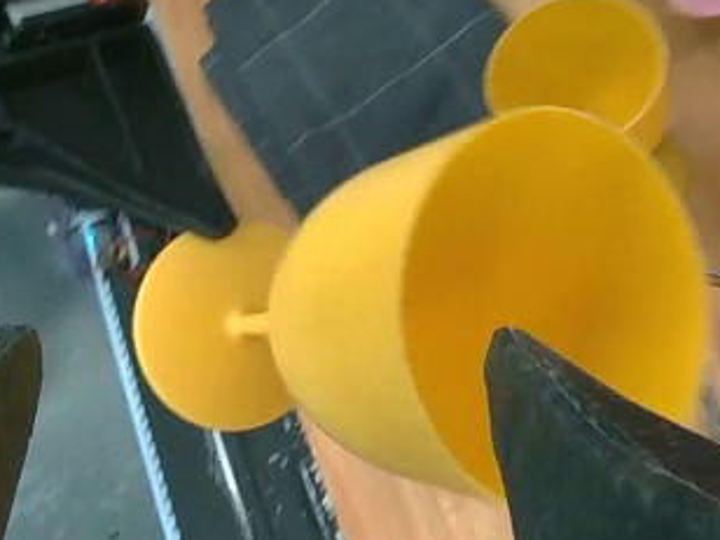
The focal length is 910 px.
In terms of depth, which comes first from the camera: the point at (613, 171) or the point at (386, 92)?
Options: the point at (613, 171) | the point at (386, 92)
the point at (613, 171)

In terms of depth, which comes first from the camera: the point at (541, 487) or the point at (288, 22)?
Options: the point at (541, 487) | the point at (288, 22)
the point at (541, 487)

In terms of depth, which comes first from the camera: the point at (709, 489) or the point at (298, 503)?
Options: the point at (709, 489) | the point at (298, 503)
the point at (709, 489)

Checking: how far is the point at (232, 246) from my camera right now?
Options: 32.0 centimeters | 6.6 centimeters | 18.9 centimeters | 11.1 centimeters
32.0 centimeters

Give the 3D distance separating the point at (232, 246) and the point at (613, 171).
Options: 57.1 centimeters | 8.0 centimeters | 15.3 centimeters | 29.6 centimeters
15.3 centimeters

